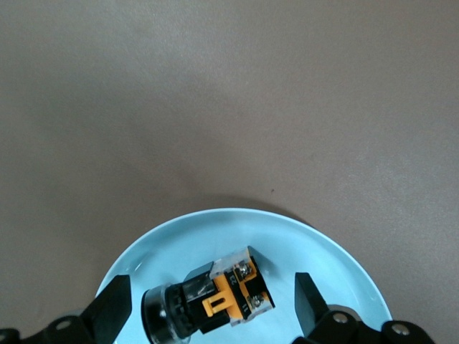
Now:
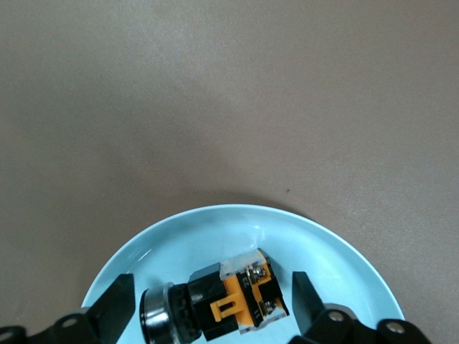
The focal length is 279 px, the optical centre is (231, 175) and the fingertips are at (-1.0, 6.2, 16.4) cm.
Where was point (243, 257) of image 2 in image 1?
[234, 256]
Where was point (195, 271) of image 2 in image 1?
[192, 271]
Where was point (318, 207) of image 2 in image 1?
[302, 204]
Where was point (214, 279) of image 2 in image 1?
[205, 278]
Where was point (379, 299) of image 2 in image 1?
[364, 289]
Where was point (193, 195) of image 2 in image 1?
[191, 199]
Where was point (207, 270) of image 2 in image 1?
[201, 269]
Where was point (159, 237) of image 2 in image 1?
[159, 241]
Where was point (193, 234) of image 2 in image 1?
[190, 236]
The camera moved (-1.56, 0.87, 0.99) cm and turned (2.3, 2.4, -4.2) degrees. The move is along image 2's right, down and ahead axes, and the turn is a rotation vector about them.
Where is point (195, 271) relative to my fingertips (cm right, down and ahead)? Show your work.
Match in image 1: (192, 271)
Lens distortion: small
With the camera's turn undone = (192, 271) rotated by (-2.3, -2.4, 4.2) degrees = (172, 281)
Disparity in x = 172 − 195 = -23 px
Pixels from centre = 172 − 231 = -59 px
Depth = (focal length × move right − pixels from centre × move ahead) / disparity = (279 × (-1.56) − (-59) × 0.99) / (-23) = (-435.24 − (-58.41)) / (-23) = -376.83 / (-23) = 16.4 cm
Right of the camera = (x − centre x) × depth / focal length = (195 − 231) × 16.4 / 279 = -2.1 cm
Down from the camera = (y − centre y) × depth / focal length = (271 − 175) × 16.4 / 279 = 5.6 cm
From the fingertips = (right, down, depth) − fingertips = (-2.1, 5.6, 16.4) − (-1.0, 6.2, 16.4) = (-1.1, -0.6, 0.0) cm
Would closing now pinch that exact spot? yes
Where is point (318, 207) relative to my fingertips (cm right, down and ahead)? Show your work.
Match in image 1: (302, 204)
Lens distortion: small
With the camera's turn undone = (302, 204) rotated by (-2.3, -2.4, 4.2) degrees = (287, 220)
Disparity in x = 287 − 318 = -31 px
Pixels from centre = 287 − 231 = 56 px
Depth = (focal length × move right − pixels from centre × move ahead) / disparity = (279 × (-1.56) − 56 × 0.99) / (-31) = (-435.24 − 55.44) / (-31) = -490.68 / (-31) = 15.8 cm
Right of the camera = (x − centre x) × depth / focal length = (318 − 231) × 15.8 / 279 = 4.9 cm
Down from the camera = (y − centre y) × depth / focal length = (207 − 175) × 15.8 / 279 = 1.8 cm
From the fingertips = (right, down, depth) − fingertips = (4.9, 1.8, 15.8) − (-1.0, 6.2, 16.4) = (5.9, -4.4, -0.6) cm
Would closing now pinch that exact spot? no
